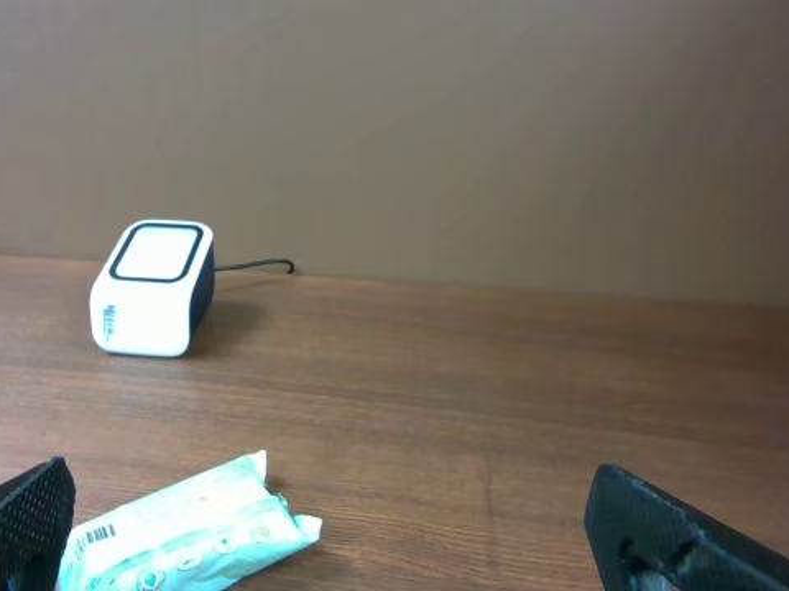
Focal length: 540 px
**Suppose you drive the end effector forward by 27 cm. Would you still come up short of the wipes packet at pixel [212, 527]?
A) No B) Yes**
A

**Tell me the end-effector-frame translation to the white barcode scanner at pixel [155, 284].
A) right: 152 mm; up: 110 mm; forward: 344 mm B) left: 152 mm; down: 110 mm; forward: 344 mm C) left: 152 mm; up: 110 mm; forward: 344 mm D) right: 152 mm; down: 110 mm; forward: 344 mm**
B

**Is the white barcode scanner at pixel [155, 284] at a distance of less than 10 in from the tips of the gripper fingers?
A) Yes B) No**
B

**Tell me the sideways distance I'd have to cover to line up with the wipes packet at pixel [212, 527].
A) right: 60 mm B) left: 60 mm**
B

